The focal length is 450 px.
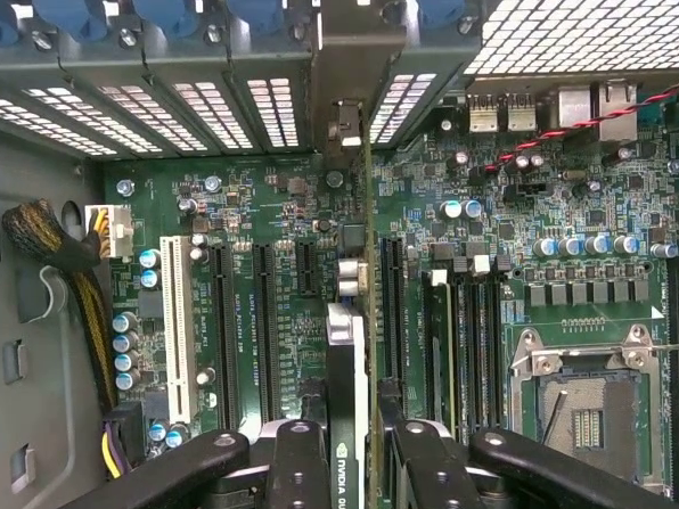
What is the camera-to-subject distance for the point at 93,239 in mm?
173

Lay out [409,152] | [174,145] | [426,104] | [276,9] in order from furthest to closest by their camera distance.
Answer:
[409,152], [174,145], [426,104], [276,9]

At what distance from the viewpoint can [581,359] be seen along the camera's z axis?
22.3cm

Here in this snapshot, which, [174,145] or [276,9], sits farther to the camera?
[174,145]

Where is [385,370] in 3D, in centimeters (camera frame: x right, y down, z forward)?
(2.2, 5.6, 21.8)

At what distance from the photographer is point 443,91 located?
0.141m

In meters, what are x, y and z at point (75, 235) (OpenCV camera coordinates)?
(-0.117, -0.009, 0.196)

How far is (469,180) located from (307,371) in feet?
0.404

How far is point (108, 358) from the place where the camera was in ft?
0.678

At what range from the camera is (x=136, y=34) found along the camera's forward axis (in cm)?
10.5

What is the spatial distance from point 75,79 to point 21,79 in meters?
0.013

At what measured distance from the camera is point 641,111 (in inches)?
8.57

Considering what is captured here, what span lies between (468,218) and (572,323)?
74 mm

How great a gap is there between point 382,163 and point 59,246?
0.142 m

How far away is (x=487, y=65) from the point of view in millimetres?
174

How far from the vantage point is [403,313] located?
21.9 cm

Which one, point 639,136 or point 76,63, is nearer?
point 76,63

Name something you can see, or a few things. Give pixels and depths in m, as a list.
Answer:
- motherboard (252, 205): 0.216 m
- gpu (350, 366): 0.132 m
